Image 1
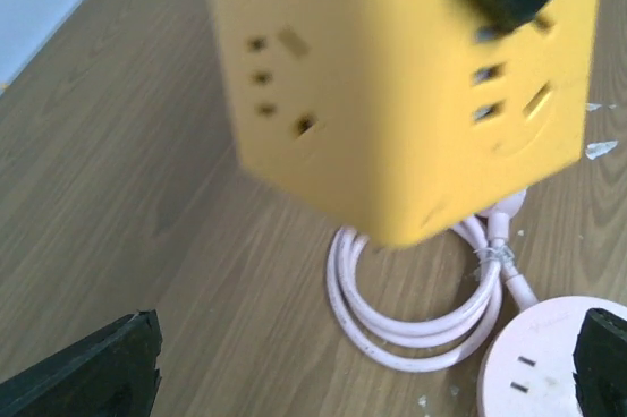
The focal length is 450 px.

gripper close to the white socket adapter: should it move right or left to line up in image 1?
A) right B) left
A
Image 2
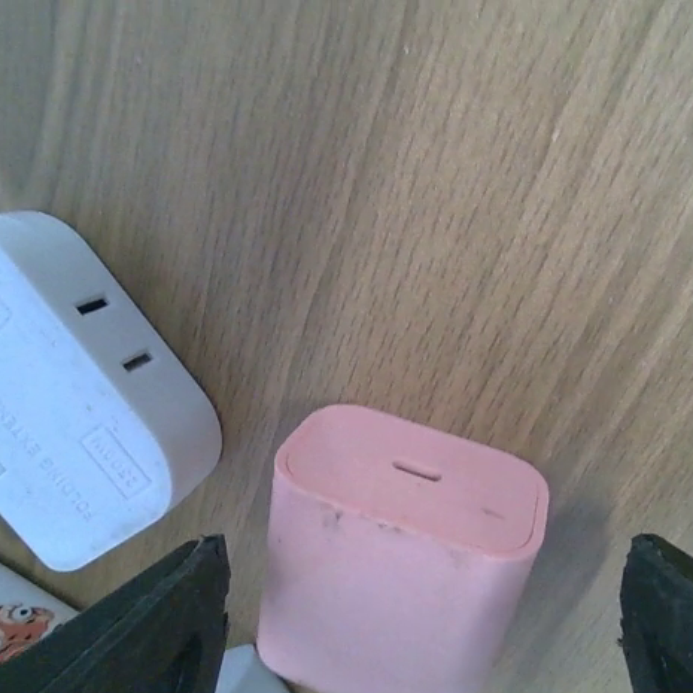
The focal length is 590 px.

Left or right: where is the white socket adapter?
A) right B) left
B
